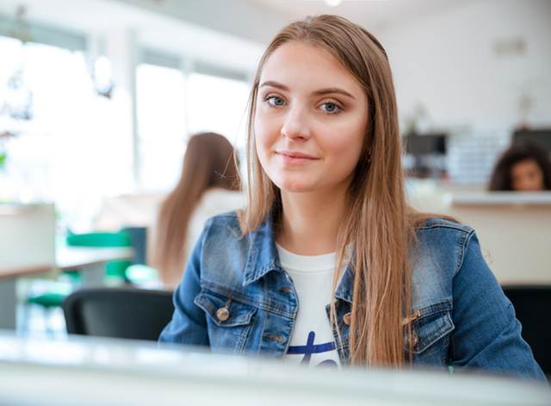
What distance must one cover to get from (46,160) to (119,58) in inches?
56.7

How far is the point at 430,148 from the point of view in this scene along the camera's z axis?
294 inches

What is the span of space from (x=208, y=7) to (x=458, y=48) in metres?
4.21

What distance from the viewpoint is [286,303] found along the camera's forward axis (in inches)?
42.4

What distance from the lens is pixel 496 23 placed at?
340 inches

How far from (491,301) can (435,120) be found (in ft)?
27.9

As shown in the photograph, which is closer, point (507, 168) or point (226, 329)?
point (226, 329)

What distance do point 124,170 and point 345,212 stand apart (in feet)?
18.6

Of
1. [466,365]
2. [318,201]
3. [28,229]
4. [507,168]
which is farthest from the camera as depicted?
[507,168]

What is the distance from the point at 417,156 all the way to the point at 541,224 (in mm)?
5552

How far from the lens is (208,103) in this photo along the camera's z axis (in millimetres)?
8227

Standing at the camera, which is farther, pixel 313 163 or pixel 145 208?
pixel 145 208

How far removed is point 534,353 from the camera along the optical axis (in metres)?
1.46

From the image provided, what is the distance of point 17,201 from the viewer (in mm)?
2793

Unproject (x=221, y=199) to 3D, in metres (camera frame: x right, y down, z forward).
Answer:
(-0.23, -0.01, 2.42)

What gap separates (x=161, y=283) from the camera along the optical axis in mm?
2428

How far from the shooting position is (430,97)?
9.09 metres

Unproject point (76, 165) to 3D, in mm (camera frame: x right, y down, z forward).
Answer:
(-2189, -407, 6273)

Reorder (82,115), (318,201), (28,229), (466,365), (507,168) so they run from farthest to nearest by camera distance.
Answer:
1. (82,115)
2. (507,168)
3. (28,229)
4. (318,201)
5. (466,365)

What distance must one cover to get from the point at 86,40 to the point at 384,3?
168 inches

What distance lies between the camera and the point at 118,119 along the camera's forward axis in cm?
647

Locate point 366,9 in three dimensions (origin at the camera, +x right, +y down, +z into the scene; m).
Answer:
(1.34, -2.85, 8.43)

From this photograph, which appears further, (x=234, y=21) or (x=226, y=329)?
(x=234, y=21)
